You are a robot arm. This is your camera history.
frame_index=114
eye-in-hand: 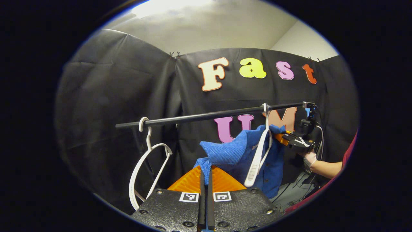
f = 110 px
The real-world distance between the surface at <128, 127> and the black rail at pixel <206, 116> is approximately 7.6 in.
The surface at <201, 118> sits 9.4 in from the camera.
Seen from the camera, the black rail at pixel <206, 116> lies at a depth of 9.5 in.
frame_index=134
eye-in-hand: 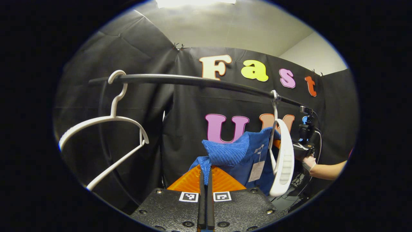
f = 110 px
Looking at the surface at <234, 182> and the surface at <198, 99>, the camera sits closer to the surface at <234, 182>.
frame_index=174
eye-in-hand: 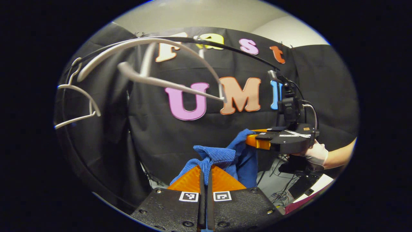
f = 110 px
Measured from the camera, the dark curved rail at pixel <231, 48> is 9.4 in away.
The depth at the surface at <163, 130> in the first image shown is 26.4 in.
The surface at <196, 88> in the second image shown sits 30.4 in from the camera.
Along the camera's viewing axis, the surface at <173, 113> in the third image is 28.7 in out.
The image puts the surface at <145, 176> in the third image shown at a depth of 28.3 in.
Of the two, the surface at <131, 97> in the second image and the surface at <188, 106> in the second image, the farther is the surface at <188, 106> in the second image.
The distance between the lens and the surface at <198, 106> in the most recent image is 28.5 in.
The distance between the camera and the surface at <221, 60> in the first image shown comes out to 29.8 in.
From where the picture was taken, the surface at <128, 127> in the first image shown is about 7.7 in away.
